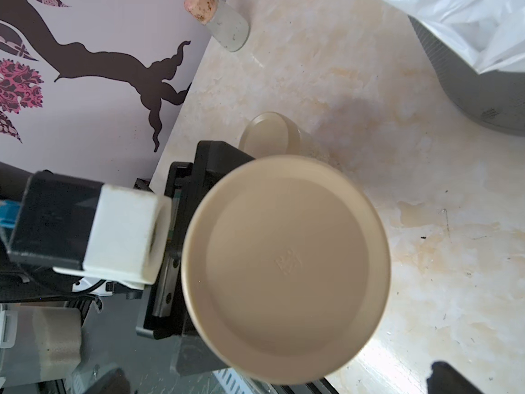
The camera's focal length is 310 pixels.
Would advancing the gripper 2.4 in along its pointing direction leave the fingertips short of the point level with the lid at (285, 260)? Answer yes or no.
No.
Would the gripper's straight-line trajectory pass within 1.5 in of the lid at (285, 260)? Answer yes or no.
Yes.
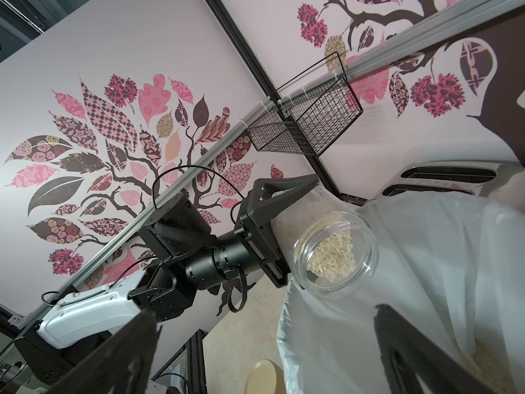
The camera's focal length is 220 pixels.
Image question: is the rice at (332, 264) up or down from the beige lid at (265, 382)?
up
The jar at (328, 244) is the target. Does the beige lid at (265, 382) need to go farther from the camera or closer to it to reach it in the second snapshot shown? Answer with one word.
closer
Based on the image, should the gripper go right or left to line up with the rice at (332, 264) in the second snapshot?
right
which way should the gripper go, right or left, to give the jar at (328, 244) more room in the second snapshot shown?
left
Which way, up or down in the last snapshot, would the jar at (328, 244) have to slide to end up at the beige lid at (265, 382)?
down
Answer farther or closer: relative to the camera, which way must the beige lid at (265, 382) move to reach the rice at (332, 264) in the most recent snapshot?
closer
